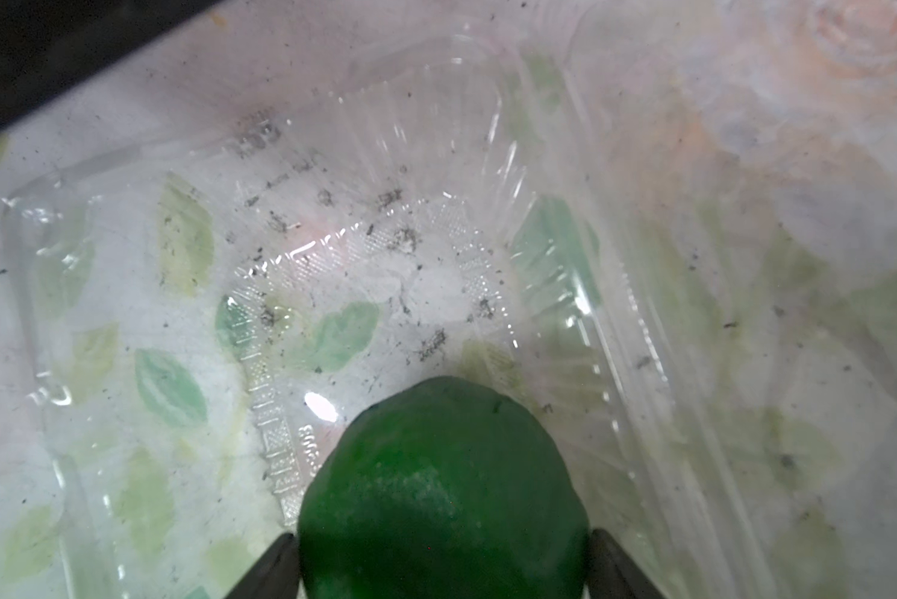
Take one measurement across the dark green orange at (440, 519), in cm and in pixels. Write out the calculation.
Physical size ≈ 6.6 cm
Endpoints: (298, 519), (588, 519)
Apparent size = 588 - 298 = 290 px
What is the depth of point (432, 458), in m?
0.09
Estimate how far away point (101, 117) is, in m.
0.16
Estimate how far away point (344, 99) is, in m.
0.15
